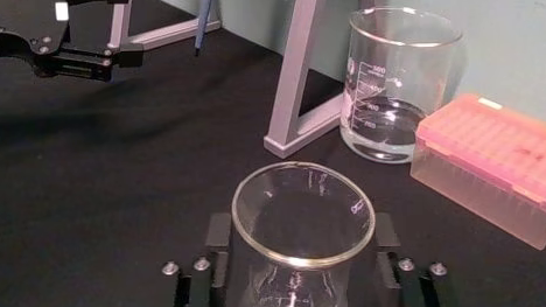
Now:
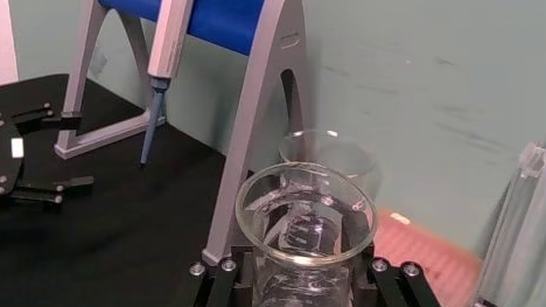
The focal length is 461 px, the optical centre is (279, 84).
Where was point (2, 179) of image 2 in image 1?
[47, 39]
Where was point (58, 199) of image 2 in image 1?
[107, 62]
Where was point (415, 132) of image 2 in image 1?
[511, 0]
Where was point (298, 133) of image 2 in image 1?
[368, 10]
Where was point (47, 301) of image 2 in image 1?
[102, 179]
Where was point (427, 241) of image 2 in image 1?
[524, 125]
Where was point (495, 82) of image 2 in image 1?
out of view
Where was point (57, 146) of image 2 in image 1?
[110, 45]
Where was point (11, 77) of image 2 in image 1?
hidden
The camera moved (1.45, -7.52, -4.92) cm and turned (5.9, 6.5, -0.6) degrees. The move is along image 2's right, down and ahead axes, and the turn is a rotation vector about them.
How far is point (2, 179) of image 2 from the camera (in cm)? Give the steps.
In image 1: (47, 39)
Lens distortion: small
Corrected for the turn = (47, 39) rotated by (-5.9, -6.5, 0.6) degrees = (-21, 82)
Shift in y = 82 - 179 = -97 px
Pixels from centre = 82 - 84 = -2 px
Depth = (focal length × move down - pixels from centre × move ahead) / shift = (461 × (-7.52) - (-2) × (-4.92)) / (-97) = (-3466.72 - 9.84) / (-97) = -3476.56 / (-97) = 35.8 cm
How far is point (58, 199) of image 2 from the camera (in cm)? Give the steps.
In image 1: (107, 62)
Lens distortion: small
Corrected for the turn = (107, 62) rotated by (-5.9, -6.5, 0.6) degrees = (44, 107)
Shift in y = 107 - 199 = -92 px
Pixels from centre = 107 - 84 = 23 px
Depth = (focal length × move down - pixels from centre × move ahead) / shift = (461 × (-7.52) - 23 × (-4.92)) / (-92) = (-3466.72 - (-113.16)) / (-92) = -3353.56 / (-92) = 36.5 cm
